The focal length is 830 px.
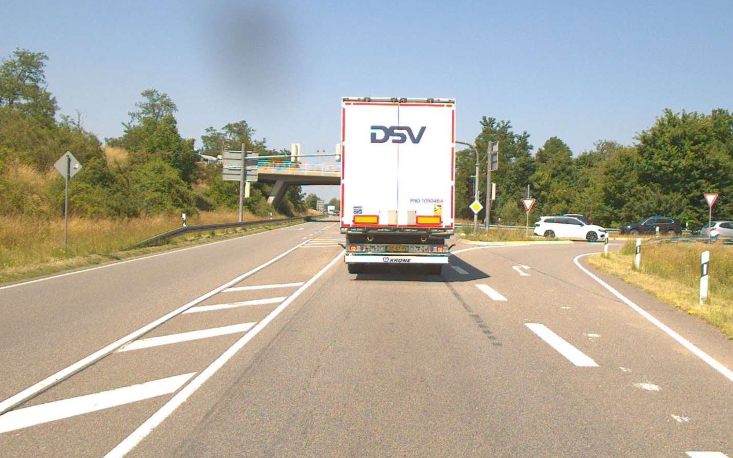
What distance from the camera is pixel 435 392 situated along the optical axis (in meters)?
7.23

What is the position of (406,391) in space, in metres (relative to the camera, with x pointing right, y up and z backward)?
(0.35, -1.37, -7.39)

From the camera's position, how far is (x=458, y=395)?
7137mm

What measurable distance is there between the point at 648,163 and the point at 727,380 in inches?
2623

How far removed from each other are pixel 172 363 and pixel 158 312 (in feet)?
14.8

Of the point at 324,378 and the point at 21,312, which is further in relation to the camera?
the point at 21,312

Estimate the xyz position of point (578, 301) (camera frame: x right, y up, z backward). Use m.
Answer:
(3.81, -1.24, -14.90)

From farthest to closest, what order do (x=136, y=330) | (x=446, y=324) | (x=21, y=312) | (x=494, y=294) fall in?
(x=494, y=294)
(x=21, y=312)
(x=446, y=324)
(x=136, y=330)

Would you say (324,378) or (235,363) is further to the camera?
(235,363)

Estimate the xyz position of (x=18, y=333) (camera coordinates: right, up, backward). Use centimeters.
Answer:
(-431, -123, -1056)

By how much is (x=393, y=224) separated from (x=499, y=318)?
21.2 ft

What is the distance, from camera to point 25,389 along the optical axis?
23.5 feet

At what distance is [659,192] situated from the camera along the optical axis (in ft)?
225

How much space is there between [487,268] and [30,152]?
29473 millimetres

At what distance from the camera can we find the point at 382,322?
1166 cm

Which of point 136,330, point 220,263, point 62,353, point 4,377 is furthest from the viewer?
point 220,263

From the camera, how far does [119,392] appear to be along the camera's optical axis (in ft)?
23.3

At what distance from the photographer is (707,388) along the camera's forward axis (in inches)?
291

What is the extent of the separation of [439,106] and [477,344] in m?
9.54

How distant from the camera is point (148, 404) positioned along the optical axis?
6.70 metres

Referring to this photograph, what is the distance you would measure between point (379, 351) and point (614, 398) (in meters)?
2.89

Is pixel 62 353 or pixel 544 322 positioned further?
pixel 544 322

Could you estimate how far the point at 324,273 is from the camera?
68.8 feet
